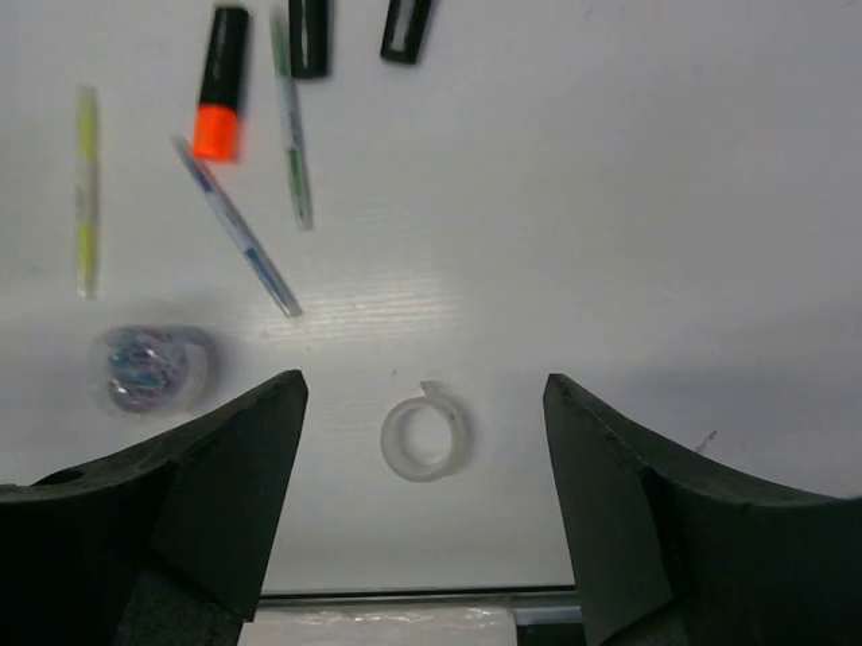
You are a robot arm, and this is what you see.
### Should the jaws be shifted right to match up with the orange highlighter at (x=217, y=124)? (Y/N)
N.

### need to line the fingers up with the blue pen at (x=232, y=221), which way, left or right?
left

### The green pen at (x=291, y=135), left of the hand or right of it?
left

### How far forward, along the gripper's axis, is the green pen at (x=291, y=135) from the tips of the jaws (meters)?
0.234

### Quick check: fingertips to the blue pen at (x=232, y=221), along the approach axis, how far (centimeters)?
19.5

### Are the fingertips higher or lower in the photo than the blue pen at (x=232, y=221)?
Lower.

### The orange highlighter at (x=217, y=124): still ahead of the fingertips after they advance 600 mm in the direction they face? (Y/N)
N.

